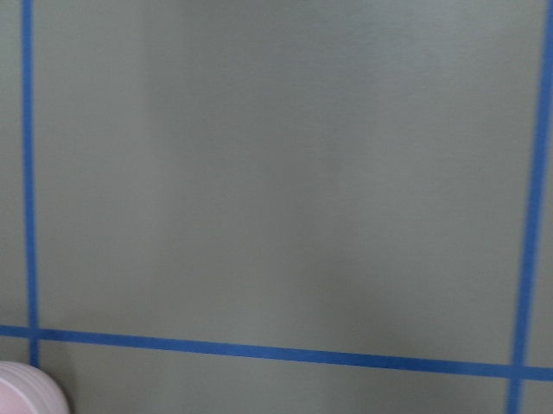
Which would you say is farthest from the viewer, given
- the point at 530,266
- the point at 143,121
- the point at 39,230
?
the point at 39,230

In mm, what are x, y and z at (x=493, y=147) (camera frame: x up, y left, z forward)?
(42, -154, 283)

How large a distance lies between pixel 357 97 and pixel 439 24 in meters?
0.075

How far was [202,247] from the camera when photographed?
321 mm

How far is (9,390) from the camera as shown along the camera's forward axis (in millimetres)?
291

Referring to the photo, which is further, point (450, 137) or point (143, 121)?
point (143, 121)

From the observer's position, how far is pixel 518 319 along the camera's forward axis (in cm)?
28.9

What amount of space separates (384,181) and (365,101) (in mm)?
61

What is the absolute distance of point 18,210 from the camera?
343mm

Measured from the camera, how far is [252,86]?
306 millimetres

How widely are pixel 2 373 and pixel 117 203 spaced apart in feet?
0.504

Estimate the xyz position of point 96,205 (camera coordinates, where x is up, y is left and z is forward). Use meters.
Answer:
(0.000, 0.150, 0.332)

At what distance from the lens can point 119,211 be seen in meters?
0.329

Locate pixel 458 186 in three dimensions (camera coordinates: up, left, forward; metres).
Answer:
(0.014, -0.131, 0.288)

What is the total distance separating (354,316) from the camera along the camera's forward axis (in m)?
0.307

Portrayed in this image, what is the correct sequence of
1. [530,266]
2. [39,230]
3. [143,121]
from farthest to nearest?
[39,230] > [143,121] > [530,266]

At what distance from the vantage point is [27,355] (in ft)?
1.157

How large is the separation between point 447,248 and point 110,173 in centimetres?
27.1

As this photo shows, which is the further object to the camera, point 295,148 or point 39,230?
point 39,230

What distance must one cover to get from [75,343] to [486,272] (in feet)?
1.113

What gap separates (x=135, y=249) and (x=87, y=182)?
0.226ft

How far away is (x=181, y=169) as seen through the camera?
319 millimetres

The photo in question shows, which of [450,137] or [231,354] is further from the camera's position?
[231,354]
